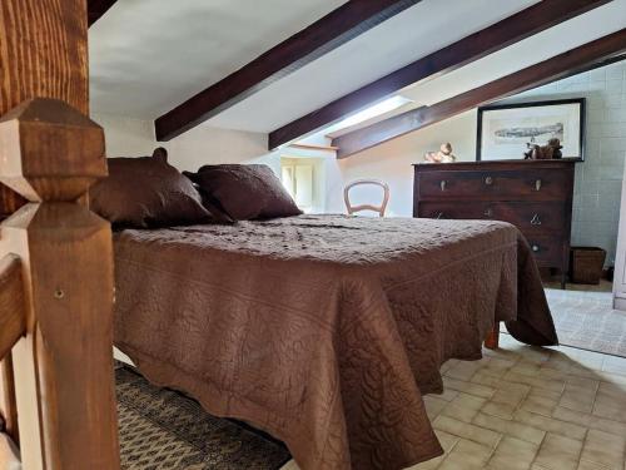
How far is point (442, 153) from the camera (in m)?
4.387
